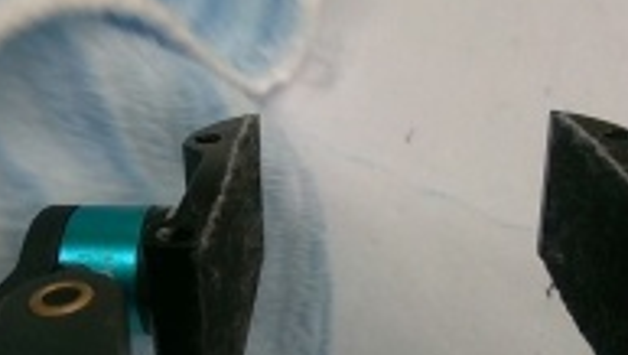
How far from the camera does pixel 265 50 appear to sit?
19.1 cm

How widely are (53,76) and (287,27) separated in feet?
0.209

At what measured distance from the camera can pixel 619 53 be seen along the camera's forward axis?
18.8 centimetres

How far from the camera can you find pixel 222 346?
82mm

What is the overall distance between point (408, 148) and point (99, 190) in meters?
0.074

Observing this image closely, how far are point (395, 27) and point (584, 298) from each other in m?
0.120

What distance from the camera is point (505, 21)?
19.6cm

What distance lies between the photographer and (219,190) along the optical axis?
8.3cm

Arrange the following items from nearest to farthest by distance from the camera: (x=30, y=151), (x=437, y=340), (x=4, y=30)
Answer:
(x=437, y=340)
(x=30, y=151)
(x=4, y=30)

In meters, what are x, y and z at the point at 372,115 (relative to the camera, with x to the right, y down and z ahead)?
(0.015, -0.016, 0.178)

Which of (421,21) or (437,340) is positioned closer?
(437,340)

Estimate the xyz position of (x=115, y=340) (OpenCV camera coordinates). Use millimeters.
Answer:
(-17, 14, 62)

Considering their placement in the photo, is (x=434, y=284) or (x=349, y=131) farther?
(x=349, y=131)

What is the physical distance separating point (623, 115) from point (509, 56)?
0.108ft

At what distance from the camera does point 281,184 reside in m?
0.167

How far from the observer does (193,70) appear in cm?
18.7

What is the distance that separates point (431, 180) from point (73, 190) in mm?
84

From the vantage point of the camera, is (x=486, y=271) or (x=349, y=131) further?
(x=349, y=131)

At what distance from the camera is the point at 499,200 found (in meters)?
0.163

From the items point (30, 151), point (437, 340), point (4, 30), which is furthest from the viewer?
point (4, 30)

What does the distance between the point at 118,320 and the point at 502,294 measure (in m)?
0.103

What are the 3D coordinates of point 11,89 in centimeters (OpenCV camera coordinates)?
(-7.8, -2.3, 18.4)

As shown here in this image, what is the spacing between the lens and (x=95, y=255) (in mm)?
78
